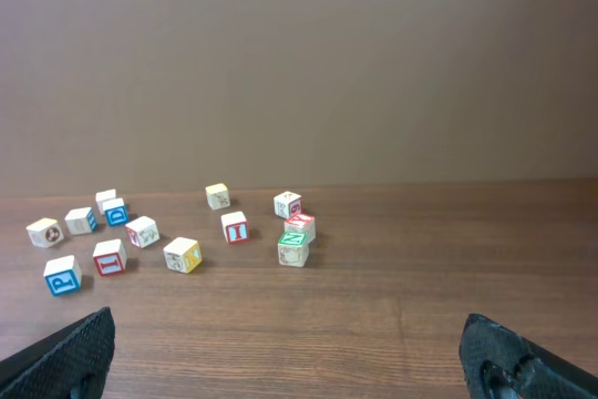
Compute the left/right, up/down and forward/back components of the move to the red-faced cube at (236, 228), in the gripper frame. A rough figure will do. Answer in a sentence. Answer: It's 7 cm to the left, 16 cm down and 35 cm forward in the gripper's frame.
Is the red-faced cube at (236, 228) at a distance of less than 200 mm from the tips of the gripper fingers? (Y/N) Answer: N
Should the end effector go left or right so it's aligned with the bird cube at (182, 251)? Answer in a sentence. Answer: Horizontally, the bird cube at (182, 251) is offset from the gripper to the left.
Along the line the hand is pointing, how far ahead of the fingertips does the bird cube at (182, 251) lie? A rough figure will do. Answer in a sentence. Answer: Looking down the gripper's axis, the fingertips are behind the bird cube at (182, 251) by 29 cm.
